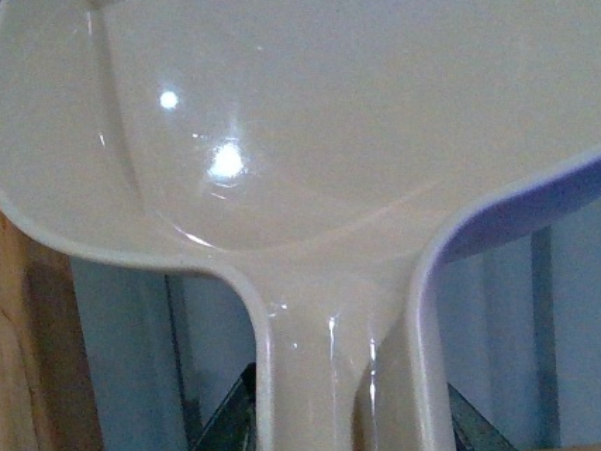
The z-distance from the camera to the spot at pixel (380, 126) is 18.5 centimeters.
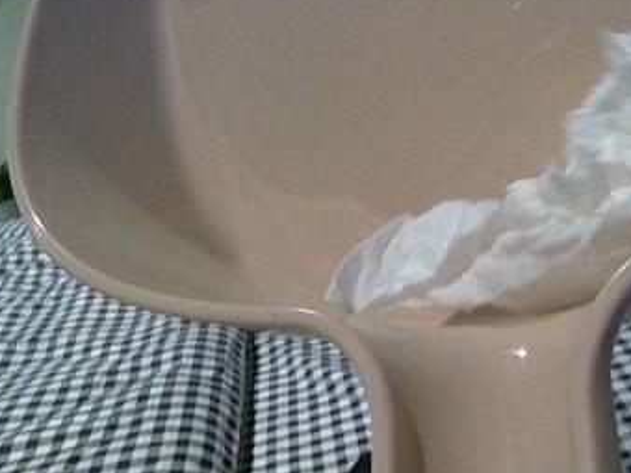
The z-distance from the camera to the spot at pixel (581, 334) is 8.1 centimeters.
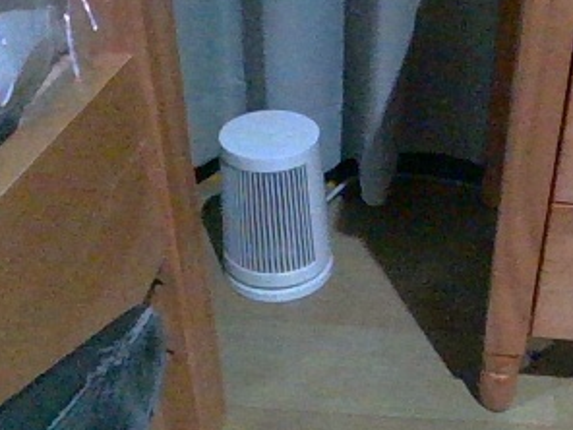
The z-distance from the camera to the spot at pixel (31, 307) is 39.4 centimeters.
